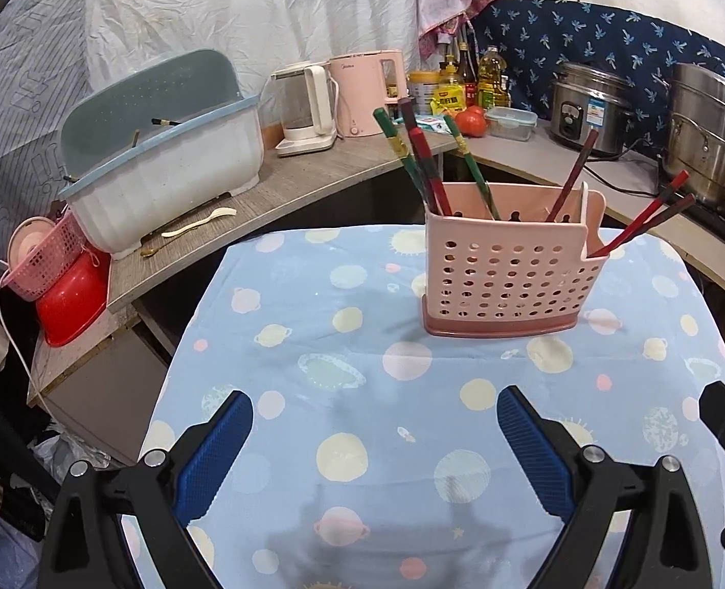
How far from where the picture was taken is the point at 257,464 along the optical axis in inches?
9.69

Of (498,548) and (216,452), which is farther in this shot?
(498,548)

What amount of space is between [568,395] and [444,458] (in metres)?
0.14

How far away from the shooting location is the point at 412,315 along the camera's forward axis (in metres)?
0.35

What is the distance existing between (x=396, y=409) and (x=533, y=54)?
1.29 meters

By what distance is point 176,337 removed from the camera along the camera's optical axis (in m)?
0.54

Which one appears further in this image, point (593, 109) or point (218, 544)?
point (593, 109)

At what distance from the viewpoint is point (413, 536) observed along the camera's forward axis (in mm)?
187

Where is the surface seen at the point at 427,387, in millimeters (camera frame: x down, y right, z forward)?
(88, 61, 285)

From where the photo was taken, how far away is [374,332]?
33.9 centimetres

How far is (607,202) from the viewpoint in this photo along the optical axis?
0.46 m

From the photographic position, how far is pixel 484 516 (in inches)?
7.40

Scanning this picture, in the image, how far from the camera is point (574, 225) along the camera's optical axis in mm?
206

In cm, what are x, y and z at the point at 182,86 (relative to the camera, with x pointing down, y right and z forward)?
(-43.5, -38.0, 46.9)

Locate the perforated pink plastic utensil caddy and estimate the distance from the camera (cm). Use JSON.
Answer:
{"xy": [513, 280], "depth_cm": 25.9}

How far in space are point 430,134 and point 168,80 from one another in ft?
2.06

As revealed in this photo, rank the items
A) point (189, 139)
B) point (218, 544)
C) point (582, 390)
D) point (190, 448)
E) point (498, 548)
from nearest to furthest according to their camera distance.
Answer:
point (190, 448) < point (498, 548) < point (218, 544) < point (582, 390) < point (189, 139)

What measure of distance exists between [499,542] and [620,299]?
1.062ft
